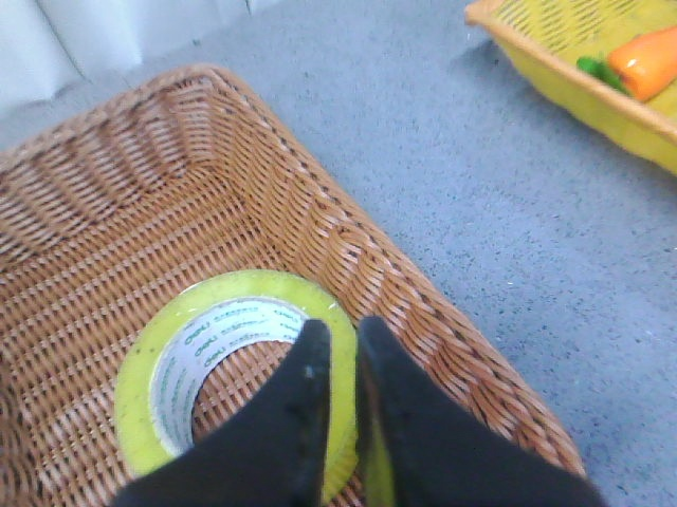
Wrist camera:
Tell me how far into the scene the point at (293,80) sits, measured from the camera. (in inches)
17.1 in
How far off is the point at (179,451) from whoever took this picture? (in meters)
0.212 m
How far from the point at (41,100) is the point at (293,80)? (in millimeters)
210 mm
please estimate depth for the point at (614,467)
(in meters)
0.250 m
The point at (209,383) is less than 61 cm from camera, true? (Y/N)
Y
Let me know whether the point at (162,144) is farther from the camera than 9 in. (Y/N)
Y
